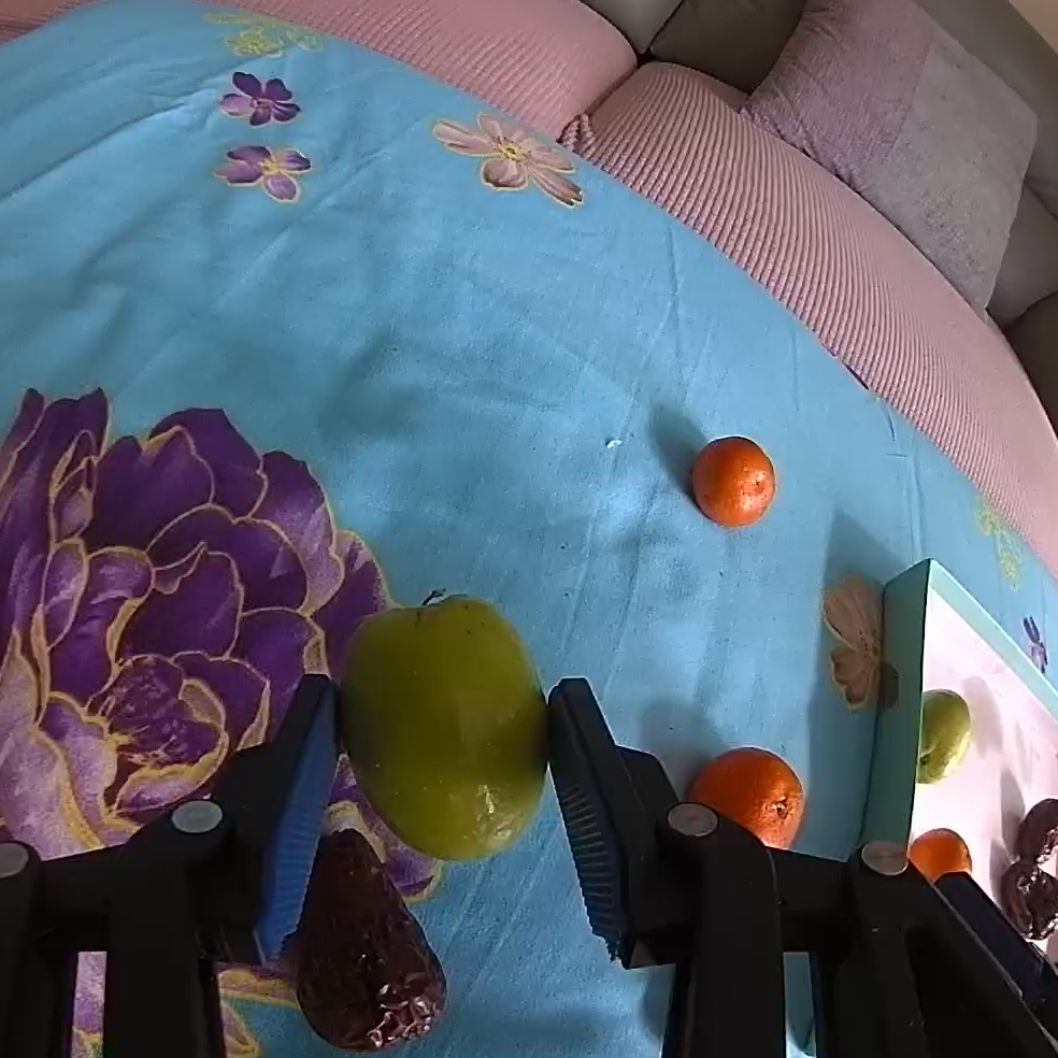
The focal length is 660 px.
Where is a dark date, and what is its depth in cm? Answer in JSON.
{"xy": [366, 955], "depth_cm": 11.8}
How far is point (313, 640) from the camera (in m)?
0.168
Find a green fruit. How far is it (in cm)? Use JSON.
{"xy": [441, 729], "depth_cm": 10.2}
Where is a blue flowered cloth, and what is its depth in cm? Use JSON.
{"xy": [425, 363], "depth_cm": 22.9}
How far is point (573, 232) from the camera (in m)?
0.299
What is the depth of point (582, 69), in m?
0.516
